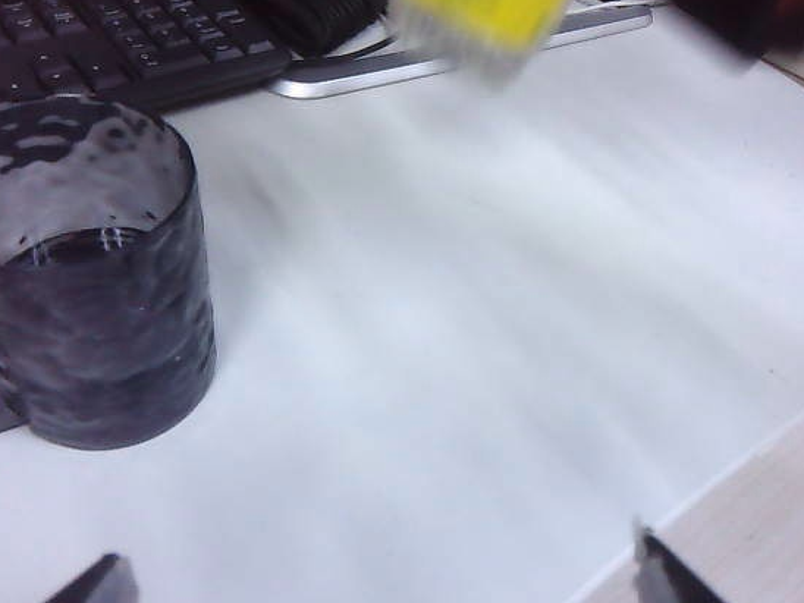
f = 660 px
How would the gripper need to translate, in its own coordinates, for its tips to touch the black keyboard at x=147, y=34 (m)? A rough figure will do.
left by 0.16, up by 0.03, forward by 0.32

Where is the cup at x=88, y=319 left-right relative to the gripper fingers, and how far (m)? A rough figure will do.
left by 0.09

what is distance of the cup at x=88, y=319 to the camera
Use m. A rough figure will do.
0.19

